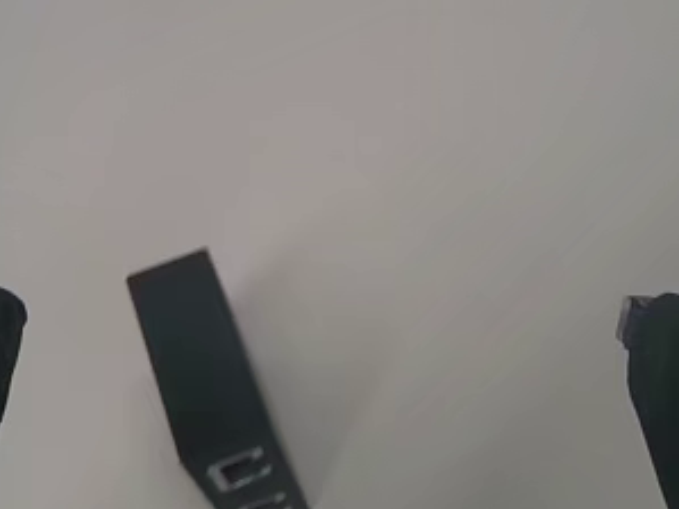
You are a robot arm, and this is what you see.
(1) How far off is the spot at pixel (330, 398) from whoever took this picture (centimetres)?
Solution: 20.4 centimetres.
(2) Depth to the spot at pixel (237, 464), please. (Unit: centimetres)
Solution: 16.1 centimetres.
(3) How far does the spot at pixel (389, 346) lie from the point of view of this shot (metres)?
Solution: 0.211 metres.
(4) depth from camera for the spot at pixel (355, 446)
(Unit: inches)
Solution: 7.7 inches.
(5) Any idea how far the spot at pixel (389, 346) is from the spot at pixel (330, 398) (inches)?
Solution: 0.7 inches.
